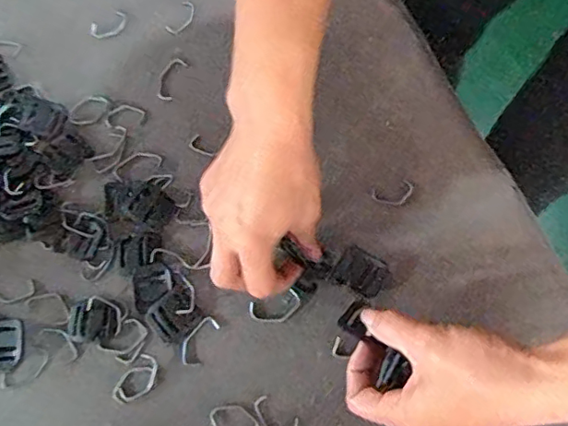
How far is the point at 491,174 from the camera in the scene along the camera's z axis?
421mm

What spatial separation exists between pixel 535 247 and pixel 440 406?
0.543 feet

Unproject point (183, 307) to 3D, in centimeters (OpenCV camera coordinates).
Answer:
(-7.3, 6.8, 40.3)

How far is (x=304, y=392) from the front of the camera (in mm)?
387

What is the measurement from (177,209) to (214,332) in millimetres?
97

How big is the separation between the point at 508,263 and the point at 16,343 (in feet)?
1.177

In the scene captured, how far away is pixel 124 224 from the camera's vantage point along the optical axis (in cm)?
42.3

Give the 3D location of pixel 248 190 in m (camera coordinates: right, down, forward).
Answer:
(-0.021, -0.013, 0.327)

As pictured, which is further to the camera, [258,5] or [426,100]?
[426,100]

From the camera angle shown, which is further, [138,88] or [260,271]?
[138,88]

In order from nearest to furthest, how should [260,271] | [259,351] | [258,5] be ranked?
[258,5] < [260,271] < [259,351]

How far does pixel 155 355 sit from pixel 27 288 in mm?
111

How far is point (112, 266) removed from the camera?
0.415 meters

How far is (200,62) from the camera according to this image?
0.455 meters

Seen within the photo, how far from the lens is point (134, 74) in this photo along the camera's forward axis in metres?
0.456

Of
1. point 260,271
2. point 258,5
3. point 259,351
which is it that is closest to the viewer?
point 258,5

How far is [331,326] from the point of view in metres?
0.396

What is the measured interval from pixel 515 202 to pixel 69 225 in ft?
1.104

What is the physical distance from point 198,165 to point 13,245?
0.152 meters

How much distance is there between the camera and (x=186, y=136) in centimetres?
44.3

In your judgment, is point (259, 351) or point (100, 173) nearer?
point (259, 351)

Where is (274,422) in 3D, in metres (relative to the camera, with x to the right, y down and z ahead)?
(-0.007, 0.144, 0.382)

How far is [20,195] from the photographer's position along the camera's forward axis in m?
0.426
